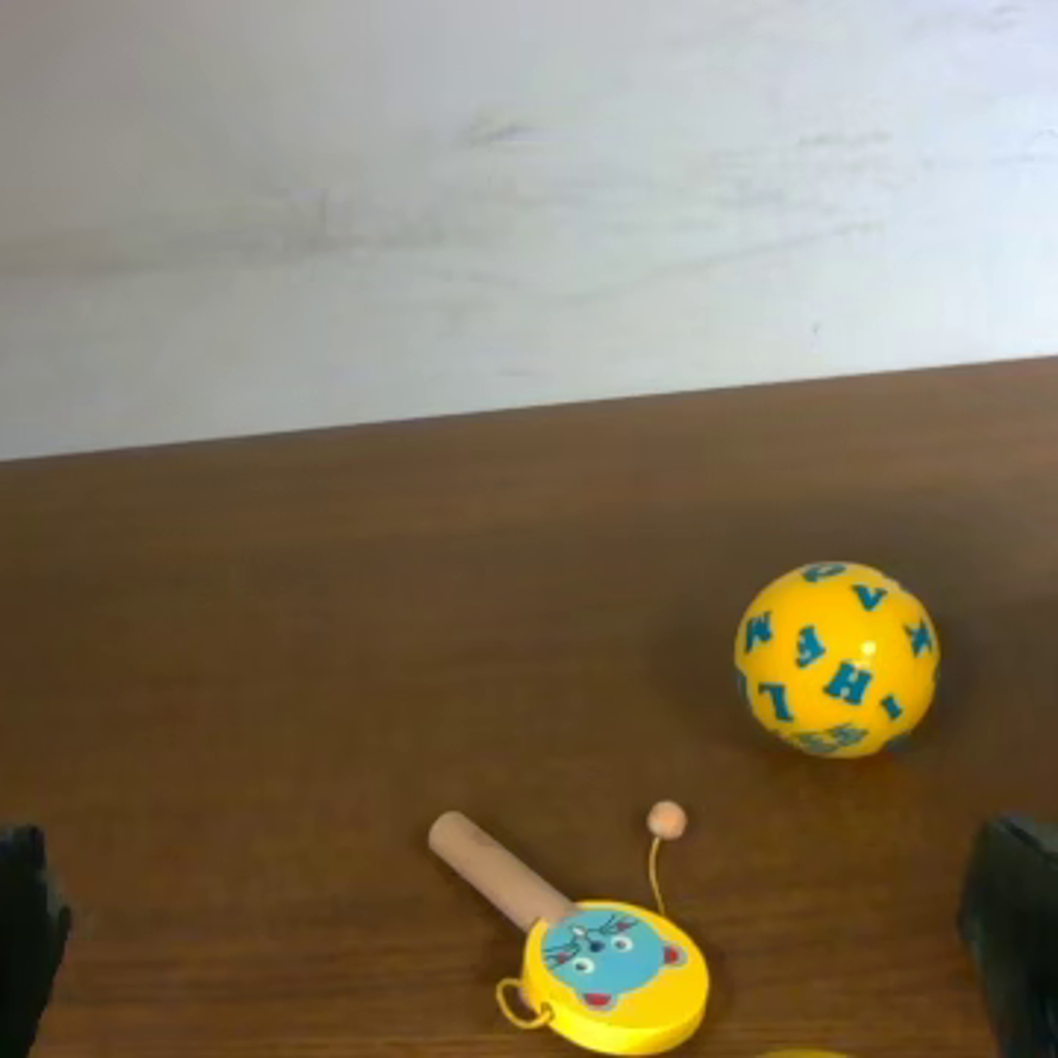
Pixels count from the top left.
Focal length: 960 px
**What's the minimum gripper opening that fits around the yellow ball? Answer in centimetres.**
~6.7 cm.

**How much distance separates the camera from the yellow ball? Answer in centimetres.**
~31.4 cm.

